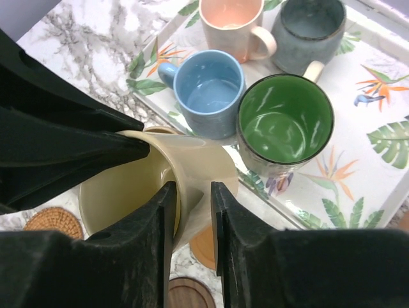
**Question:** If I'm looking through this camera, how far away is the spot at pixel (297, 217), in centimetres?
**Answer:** The camera is 34.8 centimetres from the spot at pixel (297, 217).

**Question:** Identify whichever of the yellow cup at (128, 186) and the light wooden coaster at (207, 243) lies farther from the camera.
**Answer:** Looks like the light wooden coaster.

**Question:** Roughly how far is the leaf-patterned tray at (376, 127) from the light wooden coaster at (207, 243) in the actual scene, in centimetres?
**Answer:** roughly 29.4 centimetres

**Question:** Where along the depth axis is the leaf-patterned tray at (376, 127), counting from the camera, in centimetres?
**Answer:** 36.0 centimetres from the camera.

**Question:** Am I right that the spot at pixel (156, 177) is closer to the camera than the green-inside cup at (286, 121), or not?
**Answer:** Yes.

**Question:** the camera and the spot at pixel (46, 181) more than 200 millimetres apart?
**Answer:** No.

